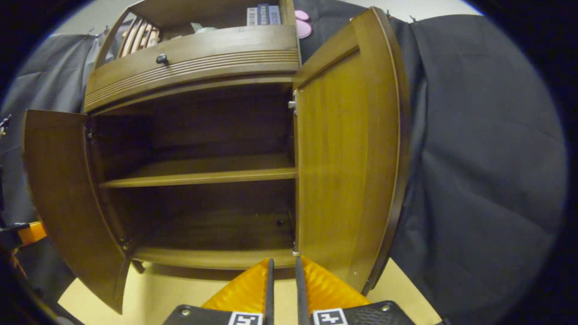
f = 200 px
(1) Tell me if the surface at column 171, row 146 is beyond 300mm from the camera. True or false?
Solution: True.
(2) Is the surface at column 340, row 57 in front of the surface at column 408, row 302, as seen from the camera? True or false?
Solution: True.
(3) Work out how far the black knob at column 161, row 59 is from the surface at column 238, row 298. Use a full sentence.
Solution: The 3D distance between the black knob at column 161, row 59 and the surface at column 238, row 298 comes to 376mm.
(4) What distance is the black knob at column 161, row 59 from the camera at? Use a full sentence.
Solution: The depth at the black knob at column 161, row 59 is 232mm.
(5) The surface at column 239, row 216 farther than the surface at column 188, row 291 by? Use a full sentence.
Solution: How much farther the surface at column 239, row 216 is than the surface at column 188, row 291 from the camera: 260mm.
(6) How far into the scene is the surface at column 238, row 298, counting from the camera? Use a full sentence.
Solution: The distance between the lens and the surface at column 238, row 298 is 75mm.
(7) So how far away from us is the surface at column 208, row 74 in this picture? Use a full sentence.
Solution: In this image, the depth of the surface at column 208, row 74 is roughly 259mm.
